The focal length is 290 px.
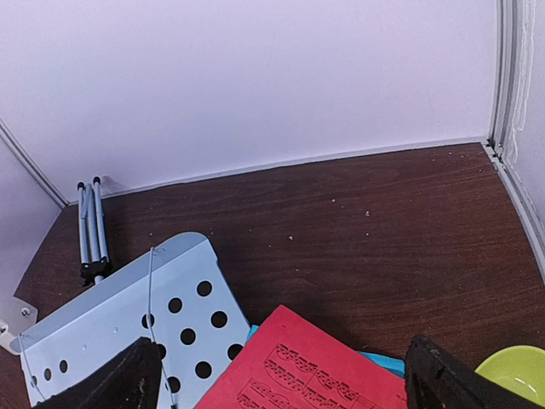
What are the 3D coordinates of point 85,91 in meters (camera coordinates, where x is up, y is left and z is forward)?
(0.236, 0.407, 0.490)

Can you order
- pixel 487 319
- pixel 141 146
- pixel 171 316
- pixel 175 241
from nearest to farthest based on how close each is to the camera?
pixel 487 319 → pixel 171 316 → pixel 175 241 → pixel 141 146

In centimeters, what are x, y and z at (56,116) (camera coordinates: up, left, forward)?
(21.4, 54.4, 54.8)

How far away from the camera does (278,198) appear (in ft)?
1.54

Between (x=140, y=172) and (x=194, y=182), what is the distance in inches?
6.40

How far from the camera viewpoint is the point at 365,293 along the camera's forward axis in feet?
1.03

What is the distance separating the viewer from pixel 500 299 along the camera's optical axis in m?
0.24

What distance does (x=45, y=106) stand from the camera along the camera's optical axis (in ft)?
1.74

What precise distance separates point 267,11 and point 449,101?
0.32 metres

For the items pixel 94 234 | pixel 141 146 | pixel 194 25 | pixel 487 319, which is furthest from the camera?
pixel 141 146

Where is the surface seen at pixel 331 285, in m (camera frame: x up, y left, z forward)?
(-0.100, -0.066, 0.334)

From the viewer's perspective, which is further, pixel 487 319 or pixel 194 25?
pixel 194 25

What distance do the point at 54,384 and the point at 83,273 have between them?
0.656 feet

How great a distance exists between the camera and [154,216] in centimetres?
54.7

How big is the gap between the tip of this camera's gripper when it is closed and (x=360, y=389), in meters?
0.20

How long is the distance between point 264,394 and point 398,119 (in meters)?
0.44

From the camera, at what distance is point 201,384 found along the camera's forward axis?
260 mm

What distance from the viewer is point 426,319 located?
26.6cm

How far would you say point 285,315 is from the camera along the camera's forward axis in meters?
0.28

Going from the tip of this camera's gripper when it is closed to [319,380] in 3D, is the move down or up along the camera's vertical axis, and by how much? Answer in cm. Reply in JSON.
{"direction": "down", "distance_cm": 11.9}

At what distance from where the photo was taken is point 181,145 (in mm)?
557

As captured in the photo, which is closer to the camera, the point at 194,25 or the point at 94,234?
the point at 194,25

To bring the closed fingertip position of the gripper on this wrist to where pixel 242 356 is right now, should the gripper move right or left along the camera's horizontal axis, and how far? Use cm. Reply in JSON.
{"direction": "left", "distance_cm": 3.7}

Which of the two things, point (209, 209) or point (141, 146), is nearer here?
point (209, 209)

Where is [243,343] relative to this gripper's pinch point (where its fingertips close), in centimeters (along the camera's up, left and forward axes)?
(-9.4, 3.6, 18.8)

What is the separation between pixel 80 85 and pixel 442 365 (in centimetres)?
69.1

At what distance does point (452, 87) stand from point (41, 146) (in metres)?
1.00
